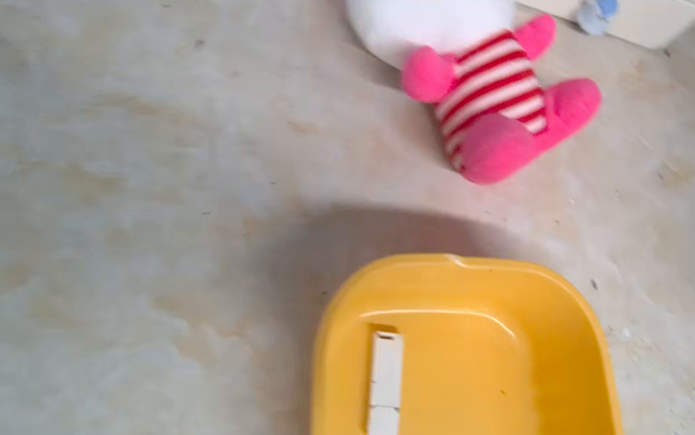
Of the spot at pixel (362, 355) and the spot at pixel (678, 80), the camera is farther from the spot at pixel (678, 80).
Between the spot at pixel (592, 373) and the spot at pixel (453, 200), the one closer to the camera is the spot at pixel (592, 373).
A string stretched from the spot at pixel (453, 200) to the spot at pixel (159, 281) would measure nineteen centimetres.
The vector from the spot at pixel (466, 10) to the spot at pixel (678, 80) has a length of twenty-seven centimetres.
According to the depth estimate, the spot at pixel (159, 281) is twenty-eight centimetres from the camera.
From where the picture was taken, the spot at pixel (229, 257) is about twenty-nine centimetres away.
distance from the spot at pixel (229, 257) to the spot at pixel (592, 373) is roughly twenty-two centimetres
